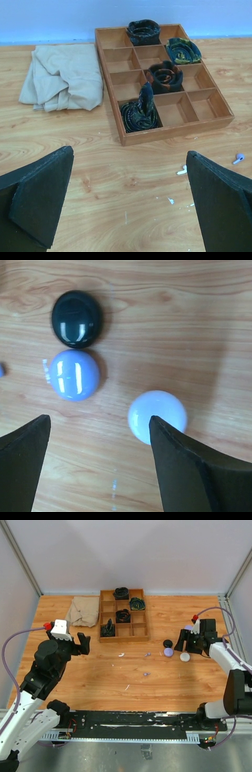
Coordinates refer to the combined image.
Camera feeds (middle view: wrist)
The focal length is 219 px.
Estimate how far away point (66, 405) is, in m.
0.232
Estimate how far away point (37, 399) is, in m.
0.245
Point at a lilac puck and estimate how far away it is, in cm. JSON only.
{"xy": [74, 374], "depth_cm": 19.6}
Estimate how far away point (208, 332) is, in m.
0.169
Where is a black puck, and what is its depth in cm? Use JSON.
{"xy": [77, 319], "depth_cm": 18.2}
